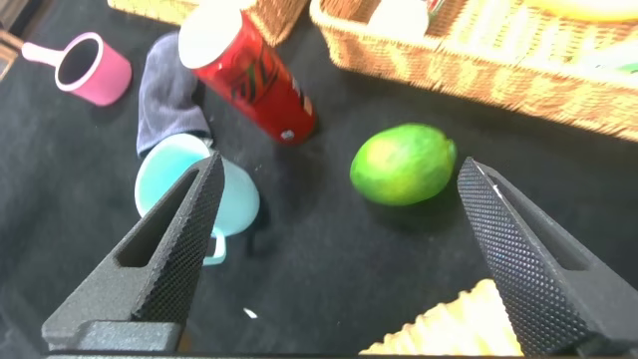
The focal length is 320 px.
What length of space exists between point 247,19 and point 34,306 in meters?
0.46

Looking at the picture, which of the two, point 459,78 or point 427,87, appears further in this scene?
point 427,87

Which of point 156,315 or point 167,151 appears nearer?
point 156,315

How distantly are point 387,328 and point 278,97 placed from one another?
213 mm

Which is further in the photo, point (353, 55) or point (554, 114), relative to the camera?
point (353, 55)

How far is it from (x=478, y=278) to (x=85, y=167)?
0.51 metres

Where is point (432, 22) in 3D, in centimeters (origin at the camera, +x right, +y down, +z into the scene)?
(11.6, -16.2, 32.5)

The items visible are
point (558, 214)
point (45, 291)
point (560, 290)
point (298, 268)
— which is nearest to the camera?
point (560, 290)

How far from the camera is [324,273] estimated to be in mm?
297

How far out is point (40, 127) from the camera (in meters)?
0.52

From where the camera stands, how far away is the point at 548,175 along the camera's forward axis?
0.25 meters

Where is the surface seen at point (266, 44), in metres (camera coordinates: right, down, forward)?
(-0.039, -0.108, 0.252)

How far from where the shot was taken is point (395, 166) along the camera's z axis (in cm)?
24.1

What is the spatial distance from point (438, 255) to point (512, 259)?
18.5 centimetres

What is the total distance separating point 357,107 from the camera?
332 mm

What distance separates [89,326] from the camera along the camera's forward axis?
0.208 ft

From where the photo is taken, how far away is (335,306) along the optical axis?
285mm

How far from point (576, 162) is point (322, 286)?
0.23m

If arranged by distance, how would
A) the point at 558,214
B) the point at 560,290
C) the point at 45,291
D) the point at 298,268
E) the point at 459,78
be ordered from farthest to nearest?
the point at 45,291 > the point at 298,268 > the point at 459,78 > the point at 558,214 > the point at 560,290

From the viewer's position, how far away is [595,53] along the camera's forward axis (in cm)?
26.3

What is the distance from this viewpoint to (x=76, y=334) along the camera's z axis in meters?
0.06

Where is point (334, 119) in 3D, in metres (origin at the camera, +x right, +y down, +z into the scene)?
(0.018, -0.066, 0.338)
